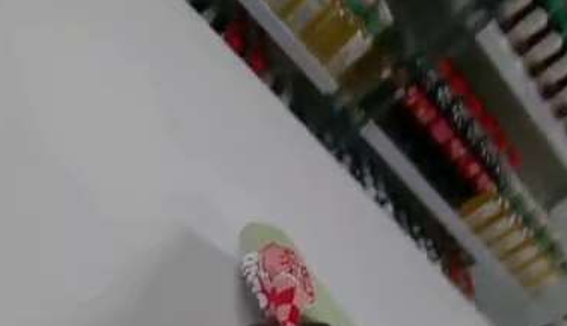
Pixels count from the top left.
**Question:** Which is at a greater distance from the camera, the spot at pixel (502,109) or the spot at pixel (445,15)? Use a full sentence.
**Answer:** Checking the spot at pixel (502,109) against the spot at pixel (445,15), the farther from the camera turns out to be the spot at pixel (502,109).

**Question:** camera to the spot at pixel (359,267) distance pls
Report lengths in mm. Use a full sentence.
**Answer:** In camera coordinates, the spot at pixel (359,267) has a depth of 441 mm.

**Question:** distance from camera to the spot at pixel (73,239)? Report lengths in mm. Use a full sentence.
**Answer:** Along the camera's viewing axis, the spot at pixel (73,239) is 210 mm out.

